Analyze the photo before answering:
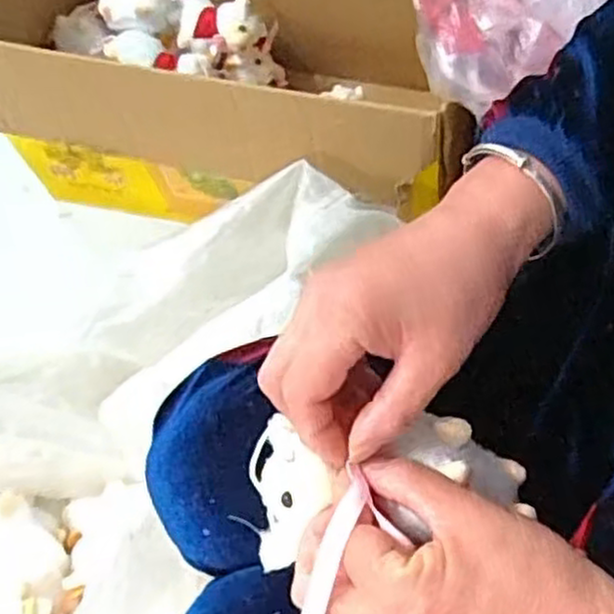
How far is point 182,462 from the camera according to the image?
0.401 m

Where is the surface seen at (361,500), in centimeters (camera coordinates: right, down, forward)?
(2.5, 8.5, 31.6)

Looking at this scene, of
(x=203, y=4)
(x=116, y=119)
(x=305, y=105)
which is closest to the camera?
(x=305, y=105)

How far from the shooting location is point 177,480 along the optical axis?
39.9cm

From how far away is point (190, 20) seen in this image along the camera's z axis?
3.154 feet

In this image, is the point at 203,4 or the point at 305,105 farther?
the point at 203,4

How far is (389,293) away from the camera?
30.1 cm

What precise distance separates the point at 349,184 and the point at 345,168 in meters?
0.021

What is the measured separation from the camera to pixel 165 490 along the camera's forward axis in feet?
1.319

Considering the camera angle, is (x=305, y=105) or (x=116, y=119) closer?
(x=305, y=105)

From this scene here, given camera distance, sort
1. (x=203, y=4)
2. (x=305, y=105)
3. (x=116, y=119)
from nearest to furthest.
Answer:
(x=305, y=105) < (x=116, y=119) < (x=203, y=4)

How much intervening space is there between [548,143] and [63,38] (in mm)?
779

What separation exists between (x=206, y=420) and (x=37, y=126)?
0.556 metres

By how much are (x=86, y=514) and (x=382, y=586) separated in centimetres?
50.6

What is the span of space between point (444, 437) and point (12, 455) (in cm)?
46.3

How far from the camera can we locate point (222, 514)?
393 millimetres

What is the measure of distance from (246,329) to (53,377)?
20.1 cm

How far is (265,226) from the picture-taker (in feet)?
2.368

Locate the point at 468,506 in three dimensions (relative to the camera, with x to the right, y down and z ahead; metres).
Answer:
(0.070, 0.086, 0.304)

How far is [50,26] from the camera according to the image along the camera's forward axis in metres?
0.966

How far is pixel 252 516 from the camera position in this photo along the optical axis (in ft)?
1.281

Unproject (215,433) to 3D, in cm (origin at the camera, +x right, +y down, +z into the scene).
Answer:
(-4.5, 6.8, 40.3)
